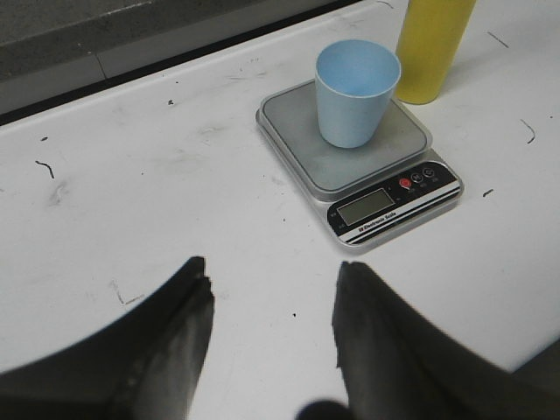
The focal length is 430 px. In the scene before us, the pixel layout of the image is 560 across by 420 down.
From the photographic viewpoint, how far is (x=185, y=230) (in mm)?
426

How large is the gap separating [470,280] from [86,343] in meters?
0.385

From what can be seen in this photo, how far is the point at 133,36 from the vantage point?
19.73 inches

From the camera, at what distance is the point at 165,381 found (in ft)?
0.265

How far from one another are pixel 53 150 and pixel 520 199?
0.505 m

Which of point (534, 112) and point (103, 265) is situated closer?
point (103, 265)

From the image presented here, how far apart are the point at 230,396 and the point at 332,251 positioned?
154 millimetres

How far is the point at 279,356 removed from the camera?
0.357m

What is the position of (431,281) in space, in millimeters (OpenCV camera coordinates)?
(138, 83, 394)

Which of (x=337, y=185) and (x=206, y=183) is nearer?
(x=337, y=185)

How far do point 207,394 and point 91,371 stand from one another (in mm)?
307

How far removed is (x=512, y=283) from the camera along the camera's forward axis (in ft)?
1.289

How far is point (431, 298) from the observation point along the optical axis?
1.261 feet

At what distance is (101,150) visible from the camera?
48.4 cm

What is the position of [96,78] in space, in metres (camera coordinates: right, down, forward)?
(-0.227, -0.138, 0.533)

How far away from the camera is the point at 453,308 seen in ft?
1.246

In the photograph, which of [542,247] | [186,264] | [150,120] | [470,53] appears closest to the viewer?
[186,264]

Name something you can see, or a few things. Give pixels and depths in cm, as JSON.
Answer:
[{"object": "scale", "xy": [385, 206], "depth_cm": 41.6}]
